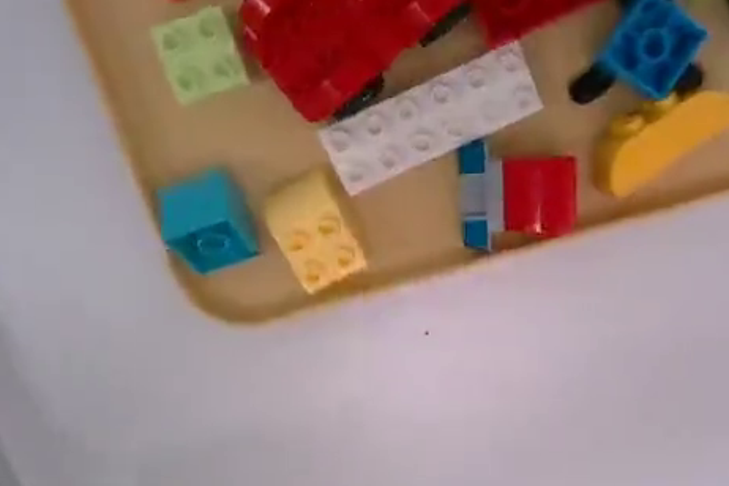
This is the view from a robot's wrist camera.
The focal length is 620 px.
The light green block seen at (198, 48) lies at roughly 264 millimetres from the camera.
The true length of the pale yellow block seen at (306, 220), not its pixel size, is 51 millimetres.
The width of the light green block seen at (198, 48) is 33 millimetres.
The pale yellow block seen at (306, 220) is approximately 33 millimetres in width.
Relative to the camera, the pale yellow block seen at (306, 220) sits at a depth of 285 millimetres.
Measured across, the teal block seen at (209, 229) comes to 39 millimetres.
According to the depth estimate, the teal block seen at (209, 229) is 283 millimetres from the camera.
